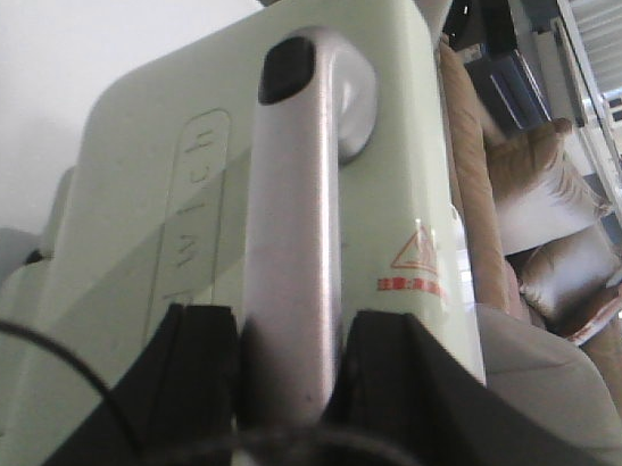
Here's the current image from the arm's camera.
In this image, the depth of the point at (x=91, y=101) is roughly 38.3 cm.
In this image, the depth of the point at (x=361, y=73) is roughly 14.0 cm.
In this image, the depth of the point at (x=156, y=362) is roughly 9.0 cm.
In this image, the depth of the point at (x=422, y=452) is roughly 8.0 cm.
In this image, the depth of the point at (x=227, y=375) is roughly 9.0 cm.
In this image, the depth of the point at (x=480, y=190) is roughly 161.4 cm.
